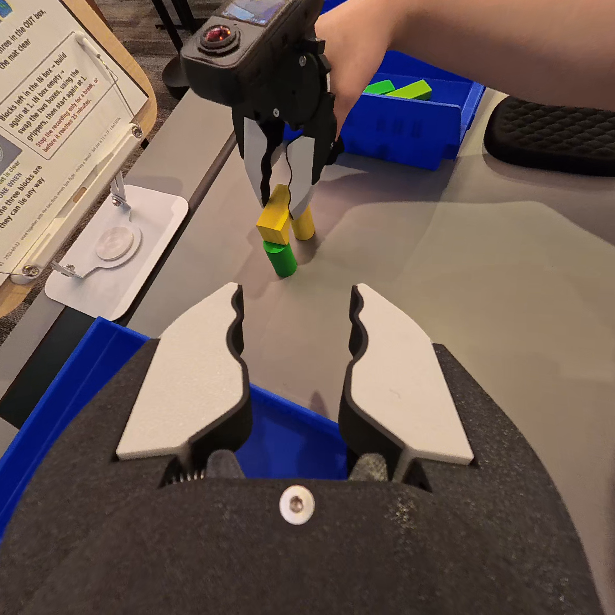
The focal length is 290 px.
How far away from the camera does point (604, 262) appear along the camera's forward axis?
333mm

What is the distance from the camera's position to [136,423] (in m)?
0.07

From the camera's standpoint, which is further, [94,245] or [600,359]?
[94,245]

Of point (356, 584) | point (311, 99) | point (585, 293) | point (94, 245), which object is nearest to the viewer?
point (356, 584)

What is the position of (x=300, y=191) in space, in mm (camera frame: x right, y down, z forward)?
(-8, -116, 284)

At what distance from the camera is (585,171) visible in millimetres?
370

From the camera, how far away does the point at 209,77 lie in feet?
0.52

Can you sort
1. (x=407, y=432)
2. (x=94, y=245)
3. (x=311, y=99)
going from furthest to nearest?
(x=94, y=245) > (x=311, y=99) > (x=407, y=432)

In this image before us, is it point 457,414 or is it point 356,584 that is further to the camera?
point 457,414

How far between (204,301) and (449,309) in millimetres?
309

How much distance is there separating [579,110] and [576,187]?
0.11 m

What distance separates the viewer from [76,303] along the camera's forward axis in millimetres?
417

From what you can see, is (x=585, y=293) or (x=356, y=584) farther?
(x=585, y=293)

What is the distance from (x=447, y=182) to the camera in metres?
0.40

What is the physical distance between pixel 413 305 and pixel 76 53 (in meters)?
0.45

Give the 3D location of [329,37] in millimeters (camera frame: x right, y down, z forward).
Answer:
(17, -215, 225)

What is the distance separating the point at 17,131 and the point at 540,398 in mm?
565

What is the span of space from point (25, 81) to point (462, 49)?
39.7cm

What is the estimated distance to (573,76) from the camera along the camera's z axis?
250 mm

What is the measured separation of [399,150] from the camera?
1.318 feet

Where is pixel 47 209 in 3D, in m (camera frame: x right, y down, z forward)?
(-0.263, -0.099, 0.280)

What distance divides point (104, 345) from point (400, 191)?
1.371ft

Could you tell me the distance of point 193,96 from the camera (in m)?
0.56
